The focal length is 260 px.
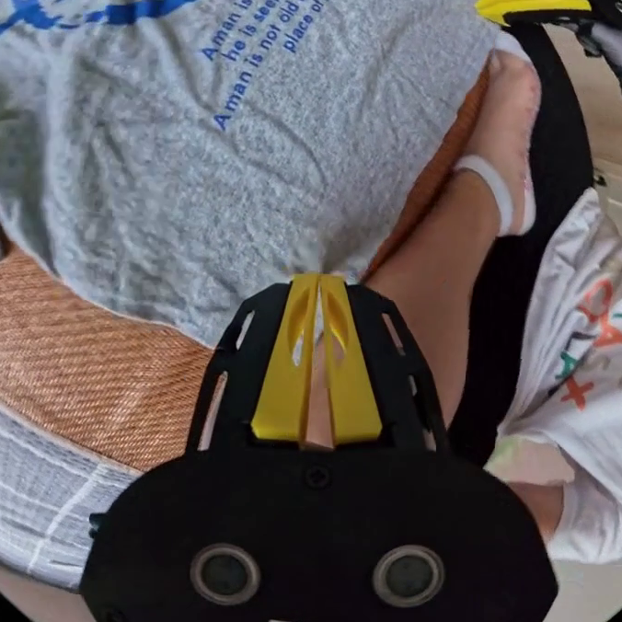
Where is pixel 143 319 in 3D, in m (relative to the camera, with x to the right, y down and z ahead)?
(-0.157, 0.012, 0.217)

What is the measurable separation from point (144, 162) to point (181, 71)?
0.266 feet

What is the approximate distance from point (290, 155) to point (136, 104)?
0.471 feet

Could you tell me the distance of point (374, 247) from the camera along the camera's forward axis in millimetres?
299

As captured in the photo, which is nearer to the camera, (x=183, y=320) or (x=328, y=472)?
(x=328, y=472)

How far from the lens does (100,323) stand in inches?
7.84

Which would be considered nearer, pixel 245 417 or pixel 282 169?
pixel 245 417

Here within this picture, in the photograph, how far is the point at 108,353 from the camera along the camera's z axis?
0.216m

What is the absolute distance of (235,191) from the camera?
0.667ft

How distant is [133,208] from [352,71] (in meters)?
0.247

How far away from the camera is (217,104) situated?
0.160 meters

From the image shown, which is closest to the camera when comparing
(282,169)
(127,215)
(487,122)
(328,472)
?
(328,472)

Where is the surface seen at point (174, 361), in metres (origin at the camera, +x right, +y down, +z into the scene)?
(-0.144, 0.056, 0.253)

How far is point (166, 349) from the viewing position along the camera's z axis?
0.797 ft

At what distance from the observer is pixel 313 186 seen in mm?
237

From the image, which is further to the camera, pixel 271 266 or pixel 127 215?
pixel 271 266

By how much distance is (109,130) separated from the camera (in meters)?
0.131

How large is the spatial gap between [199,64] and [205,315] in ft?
0.737

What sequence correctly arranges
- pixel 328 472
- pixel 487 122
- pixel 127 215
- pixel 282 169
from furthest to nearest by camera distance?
pixel 487 122 > pixel 282 169 > pixel 127 215 > pixel 328 472

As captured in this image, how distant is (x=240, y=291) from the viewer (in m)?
0.245

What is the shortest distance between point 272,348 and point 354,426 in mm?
37

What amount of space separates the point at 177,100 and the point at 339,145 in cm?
16.1

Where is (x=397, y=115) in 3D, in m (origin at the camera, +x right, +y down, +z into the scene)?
(0.100, -0.224, 0.235)
